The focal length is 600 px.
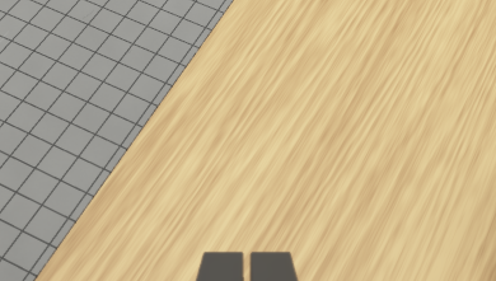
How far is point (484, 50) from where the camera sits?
207 millimetres

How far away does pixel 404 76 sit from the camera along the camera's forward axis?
0.200 meters

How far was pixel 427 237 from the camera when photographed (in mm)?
171

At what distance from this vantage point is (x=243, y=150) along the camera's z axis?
0.605ft

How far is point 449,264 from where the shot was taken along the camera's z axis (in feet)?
0.546

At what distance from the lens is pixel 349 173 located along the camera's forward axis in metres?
0.181
